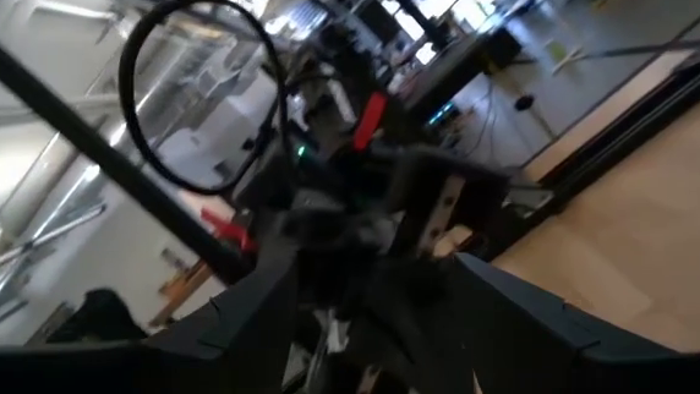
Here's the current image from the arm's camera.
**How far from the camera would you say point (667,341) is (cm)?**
About 33.2 cm.

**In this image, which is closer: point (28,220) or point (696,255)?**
Point (696,255).

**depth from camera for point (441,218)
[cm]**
About 22.6 cm.

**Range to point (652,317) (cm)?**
About 35.6 cm.

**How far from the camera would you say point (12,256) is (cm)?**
About 406.3 cm.

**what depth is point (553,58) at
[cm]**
About 361.1 cm.

